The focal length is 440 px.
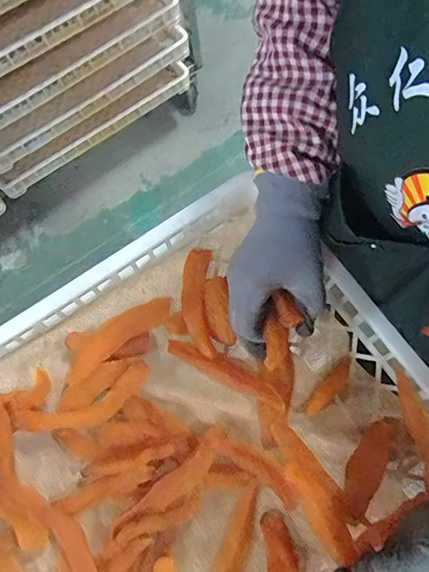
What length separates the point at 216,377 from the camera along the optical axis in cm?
43.5

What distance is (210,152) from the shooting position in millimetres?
1417

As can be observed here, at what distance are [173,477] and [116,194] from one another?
1.16 metres

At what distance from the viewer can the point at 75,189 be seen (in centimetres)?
141.1

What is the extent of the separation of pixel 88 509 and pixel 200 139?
1.25 metres

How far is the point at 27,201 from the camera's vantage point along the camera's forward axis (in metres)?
1.36

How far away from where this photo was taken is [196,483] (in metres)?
0.42

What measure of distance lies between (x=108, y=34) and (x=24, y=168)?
1.358 feet

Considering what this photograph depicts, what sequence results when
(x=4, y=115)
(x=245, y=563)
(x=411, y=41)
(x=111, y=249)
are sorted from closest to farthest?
(x=411, y=41), (x=245, y=563), (x=4, y=115), (x=111, y=249)

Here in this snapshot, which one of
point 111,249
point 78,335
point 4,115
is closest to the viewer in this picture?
point 78,335

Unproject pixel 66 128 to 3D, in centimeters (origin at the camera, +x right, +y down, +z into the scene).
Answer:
(-39.9, -42.6, 117.0)

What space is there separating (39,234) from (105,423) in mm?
1083

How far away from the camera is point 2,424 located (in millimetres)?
424

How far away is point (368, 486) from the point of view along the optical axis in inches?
14.91

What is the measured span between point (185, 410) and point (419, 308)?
24.5 centimetres

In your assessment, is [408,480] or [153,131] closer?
[408,480]

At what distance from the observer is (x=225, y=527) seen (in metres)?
0.42

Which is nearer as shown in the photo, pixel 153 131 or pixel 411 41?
pixel 411 41

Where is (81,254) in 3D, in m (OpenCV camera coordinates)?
(-0.406, -0.097, 1.338)

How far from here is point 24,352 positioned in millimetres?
466

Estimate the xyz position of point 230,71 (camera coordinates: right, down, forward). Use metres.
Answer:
(0.053, -0.730, 1.459)

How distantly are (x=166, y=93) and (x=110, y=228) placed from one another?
0.44m

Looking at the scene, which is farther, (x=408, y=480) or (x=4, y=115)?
(x=4, y=115)
